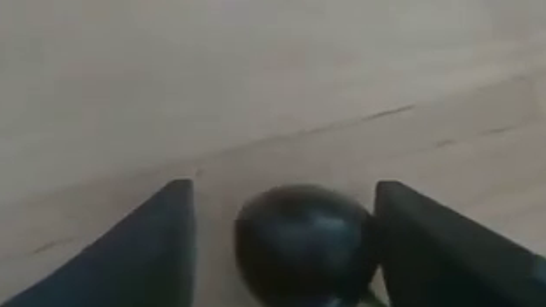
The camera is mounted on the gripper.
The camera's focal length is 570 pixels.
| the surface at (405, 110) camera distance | 122 millimetres |
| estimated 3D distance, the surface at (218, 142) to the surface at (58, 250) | 37 millimetres |
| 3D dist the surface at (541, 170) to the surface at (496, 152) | 10 millimetres |
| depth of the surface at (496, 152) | 124 millimetres |
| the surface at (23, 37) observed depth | 109 millimetres |
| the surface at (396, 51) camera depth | 124 millimetres |
